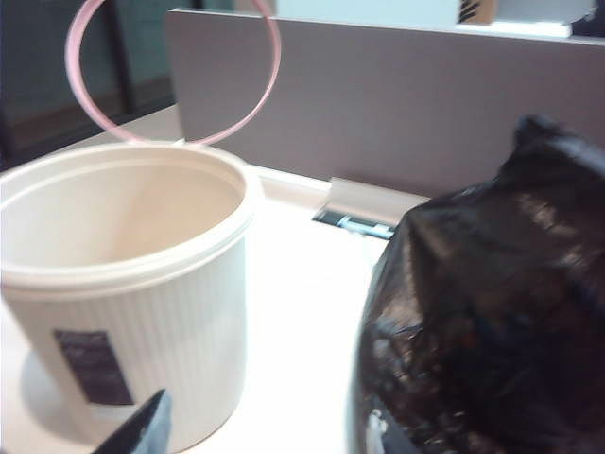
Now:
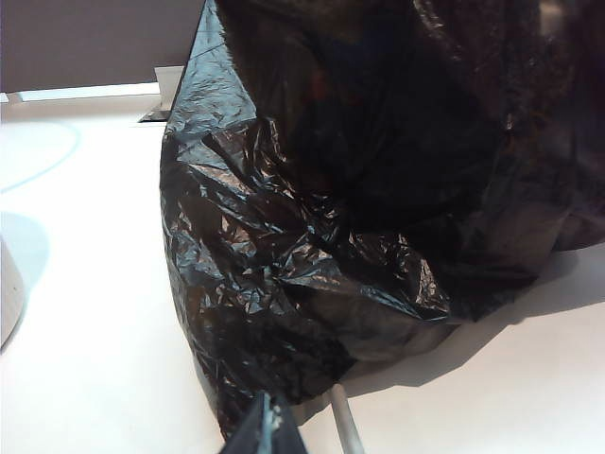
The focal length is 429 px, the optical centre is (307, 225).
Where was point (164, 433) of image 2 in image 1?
out of view
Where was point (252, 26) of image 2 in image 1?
[433, 266]
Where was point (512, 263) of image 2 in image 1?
out of view
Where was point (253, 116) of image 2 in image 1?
[420, 325]
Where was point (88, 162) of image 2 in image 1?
[278, 254]
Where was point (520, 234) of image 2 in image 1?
out of view
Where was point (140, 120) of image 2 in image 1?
[313, 218]
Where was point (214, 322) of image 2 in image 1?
out of view
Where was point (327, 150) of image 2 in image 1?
[465, 379]
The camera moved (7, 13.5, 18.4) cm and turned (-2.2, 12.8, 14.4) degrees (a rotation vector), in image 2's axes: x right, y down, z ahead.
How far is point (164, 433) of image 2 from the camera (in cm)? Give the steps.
Same point in image 1: out of view, so can't triangulate
Estimated depth ≈ 23.0 cm
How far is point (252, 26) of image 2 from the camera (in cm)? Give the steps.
Same point in image 1: (433, 266)
Lens distortion: small
Corrected for the turn = (433, 266) rotated by (2.2, -12.8, -14.4) degrees = (338, 229)
Shift in y = 229 - 26 = 203 px
Pixels from centre = 229 - 225 = 4 px
Depth = (focal length × move down - pixels from centre × move ahead) / shift = (429 × 13.5 - 4 × 18.4) / 203 = (5791.5 - 73.6) / 203 = 5717.9 / 203 = 28.2 cm
